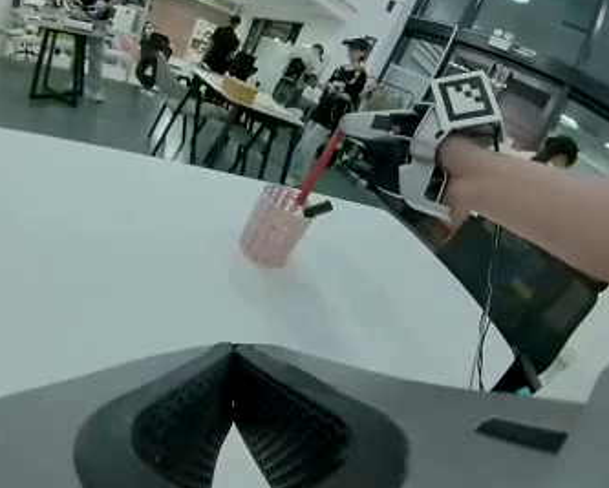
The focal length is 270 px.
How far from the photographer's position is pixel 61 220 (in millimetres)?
254

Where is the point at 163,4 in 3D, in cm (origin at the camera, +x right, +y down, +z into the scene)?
(-265.3, -500.0, 394.4)

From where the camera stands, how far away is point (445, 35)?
129.87 inches

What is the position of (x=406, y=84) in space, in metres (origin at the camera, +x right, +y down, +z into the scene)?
(1.665, -2.341, 3.853)

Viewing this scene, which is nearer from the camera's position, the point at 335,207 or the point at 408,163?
the point at 408,163

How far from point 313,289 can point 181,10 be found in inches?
264.26

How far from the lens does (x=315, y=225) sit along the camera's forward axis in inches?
24.25

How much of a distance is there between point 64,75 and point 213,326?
3.968 meters

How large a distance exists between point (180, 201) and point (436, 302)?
0.586 metres

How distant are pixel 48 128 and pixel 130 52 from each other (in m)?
2.950

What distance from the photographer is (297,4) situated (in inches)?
161.16

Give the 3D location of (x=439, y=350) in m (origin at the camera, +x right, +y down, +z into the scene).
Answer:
(0.249, 0.192, 0.495)

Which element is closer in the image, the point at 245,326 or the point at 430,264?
the point at 245,326

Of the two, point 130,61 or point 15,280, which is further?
point 130,61

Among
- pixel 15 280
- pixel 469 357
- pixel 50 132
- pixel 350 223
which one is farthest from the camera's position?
pixel 50 132

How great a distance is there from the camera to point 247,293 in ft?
1.163

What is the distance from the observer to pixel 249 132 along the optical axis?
78.70 inches

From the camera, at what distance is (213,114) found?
208.1cm

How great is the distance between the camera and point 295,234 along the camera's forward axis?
1.290 feet

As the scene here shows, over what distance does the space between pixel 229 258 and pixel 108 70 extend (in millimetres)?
4923

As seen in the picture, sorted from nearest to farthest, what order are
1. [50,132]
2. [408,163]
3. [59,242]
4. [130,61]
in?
[59,242] < [408,163] < [50,132] < [130,61]

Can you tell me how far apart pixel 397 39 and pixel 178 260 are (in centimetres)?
512.2

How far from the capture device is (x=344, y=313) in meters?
0.432
